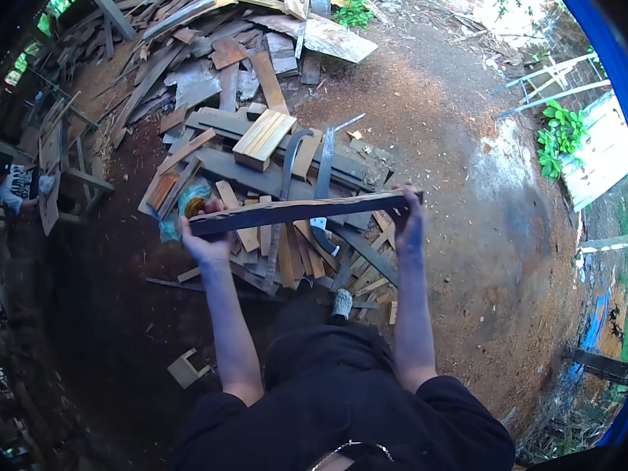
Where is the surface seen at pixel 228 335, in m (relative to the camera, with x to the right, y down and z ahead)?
(-0.160, 0.186, 0.403)

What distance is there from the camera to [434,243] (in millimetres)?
1601

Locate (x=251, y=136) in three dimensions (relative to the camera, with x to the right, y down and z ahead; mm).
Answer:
(-248, -401, 889)

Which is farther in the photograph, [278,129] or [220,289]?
[278,129]

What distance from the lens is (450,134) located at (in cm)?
170.5

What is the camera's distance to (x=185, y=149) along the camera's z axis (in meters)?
0.93

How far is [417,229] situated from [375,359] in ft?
1.00

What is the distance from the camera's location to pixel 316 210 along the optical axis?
44.7 cm

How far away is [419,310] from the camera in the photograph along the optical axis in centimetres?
42.1

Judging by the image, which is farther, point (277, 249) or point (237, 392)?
point (277, 249)

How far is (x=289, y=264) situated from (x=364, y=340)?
434 mm

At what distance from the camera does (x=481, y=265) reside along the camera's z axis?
160.8 cm

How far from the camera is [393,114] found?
5.579 ft

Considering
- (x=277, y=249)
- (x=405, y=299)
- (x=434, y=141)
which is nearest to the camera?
(x=405, y=299)

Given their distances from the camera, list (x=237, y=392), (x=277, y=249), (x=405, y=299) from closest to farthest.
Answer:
(x=237, y=392)
(x=405, y=299)
(x=277, y=249)

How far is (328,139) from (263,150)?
273 millimetres

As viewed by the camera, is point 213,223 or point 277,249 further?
point 277,249

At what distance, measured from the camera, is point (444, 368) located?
1.50 m

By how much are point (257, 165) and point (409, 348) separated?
814 mm

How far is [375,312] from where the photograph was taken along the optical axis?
1.52 m

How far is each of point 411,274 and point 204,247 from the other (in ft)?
1.34

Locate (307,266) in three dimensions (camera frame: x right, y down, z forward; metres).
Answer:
(-0.024, 0.116, 0.906)

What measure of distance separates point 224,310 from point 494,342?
2207 millimetres
